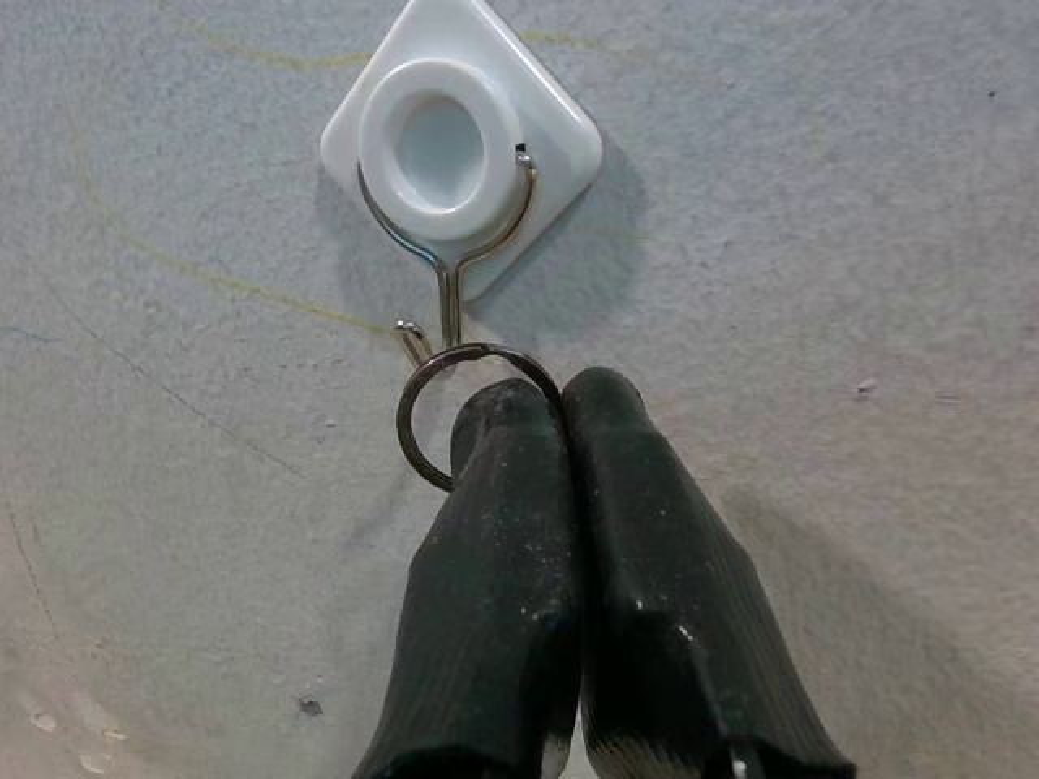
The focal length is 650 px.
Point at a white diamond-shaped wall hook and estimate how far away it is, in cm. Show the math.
Position in the image: (452, 93)
Edge pixels: (373, 55), (547, 226)
Size in the image = √((547 - 373)² + (226 - 55)²) = 244 px
True size ≈ 4.1 cm
Distance = focal length × true size / size in the image = 650 × 4.1 / 244 = 10.9 cm
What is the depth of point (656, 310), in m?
0.112
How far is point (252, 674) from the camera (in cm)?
18.8
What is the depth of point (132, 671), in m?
0.211
